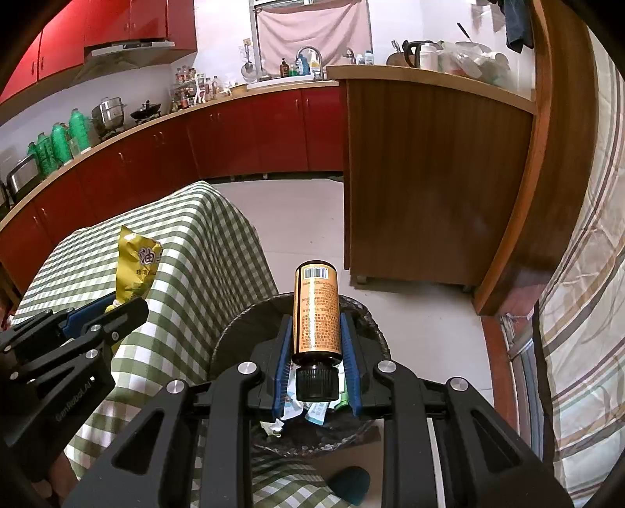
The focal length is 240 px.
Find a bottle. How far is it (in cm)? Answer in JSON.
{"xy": [317, 355], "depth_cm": 9.8}
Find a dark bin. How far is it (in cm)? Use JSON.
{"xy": [257, 325], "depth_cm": 32.7}
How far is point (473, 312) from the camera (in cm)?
78.5
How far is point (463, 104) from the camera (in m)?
0.414
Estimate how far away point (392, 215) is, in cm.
69.5
